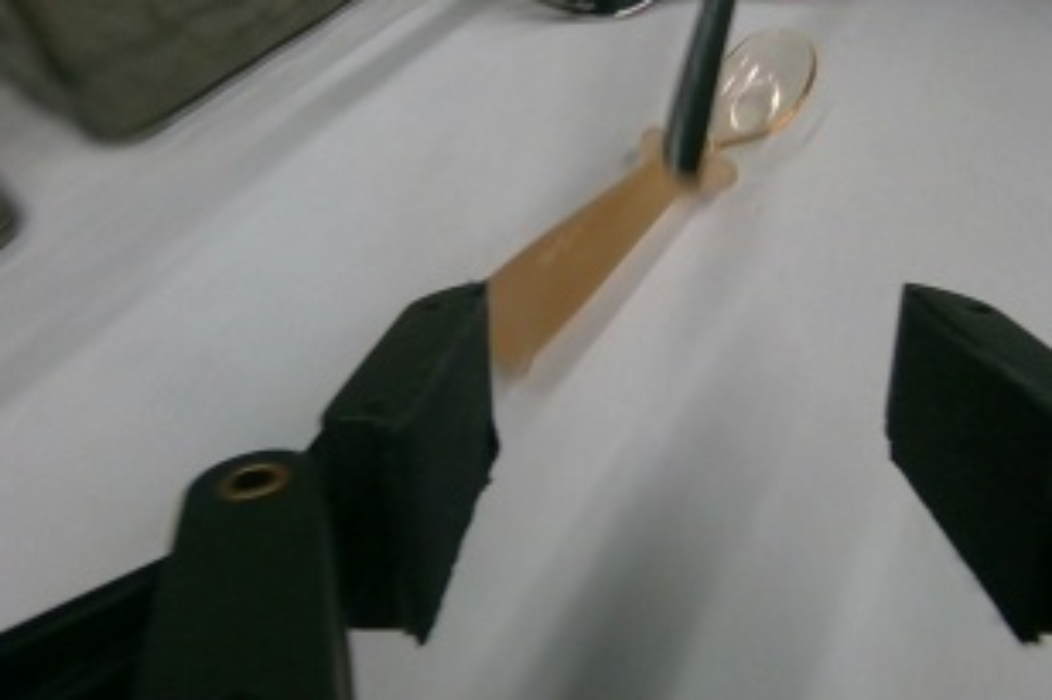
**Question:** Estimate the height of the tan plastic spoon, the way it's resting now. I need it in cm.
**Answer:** 1.5 centimeters

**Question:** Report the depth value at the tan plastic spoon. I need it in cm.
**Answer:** 22.4 centimeters

